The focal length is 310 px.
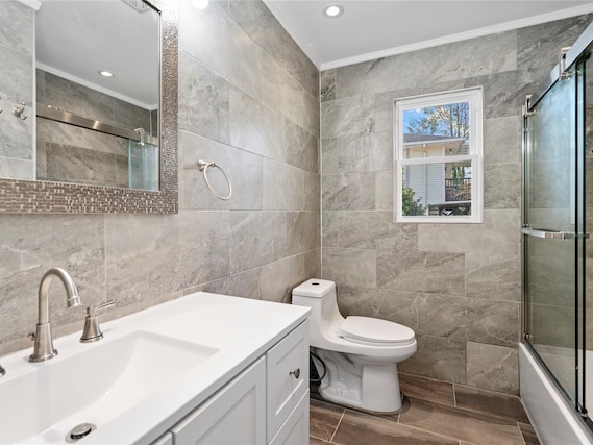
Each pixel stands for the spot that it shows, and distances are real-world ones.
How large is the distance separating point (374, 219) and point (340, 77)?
1222 millimetres

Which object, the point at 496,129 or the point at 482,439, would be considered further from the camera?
the point at 496,129

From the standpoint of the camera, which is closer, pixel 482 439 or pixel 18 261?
pixel 18 261

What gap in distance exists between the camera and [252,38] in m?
1.71

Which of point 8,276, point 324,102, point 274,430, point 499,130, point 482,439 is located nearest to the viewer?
point 8,276

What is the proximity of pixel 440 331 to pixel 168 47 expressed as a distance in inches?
95.1

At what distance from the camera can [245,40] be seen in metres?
1.64

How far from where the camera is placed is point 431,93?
233 cm

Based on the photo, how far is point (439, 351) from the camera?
2.29 m

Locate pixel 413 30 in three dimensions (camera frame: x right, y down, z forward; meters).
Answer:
(0.82, -1.35, 2.18)

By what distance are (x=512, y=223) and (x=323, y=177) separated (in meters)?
1.40

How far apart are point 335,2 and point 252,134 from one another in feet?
3.28

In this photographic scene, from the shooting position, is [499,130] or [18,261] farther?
[499,130]

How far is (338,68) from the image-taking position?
259 cm

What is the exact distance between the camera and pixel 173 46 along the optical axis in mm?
1170

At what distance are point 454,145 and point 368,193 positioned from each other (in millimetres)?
714

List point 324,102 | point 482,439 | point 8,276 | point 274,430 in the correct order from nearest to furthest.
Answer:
point 8,276, point 274,430, point 482,439, point 324,102

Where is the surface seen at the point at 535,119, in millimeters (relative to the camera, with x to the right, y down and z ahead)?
(1497, -648, 1967)

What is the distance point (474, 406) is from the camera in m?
1.99

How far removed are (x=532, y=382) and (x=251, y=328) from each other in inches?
74.4

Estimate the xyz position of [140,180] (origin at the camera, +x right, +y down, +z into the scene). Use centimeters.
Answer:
(-55, -15, 107)

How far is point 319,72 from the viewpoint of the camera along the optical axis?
8.68 ft

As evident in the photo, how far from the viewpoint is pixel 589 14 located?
6.46 ft
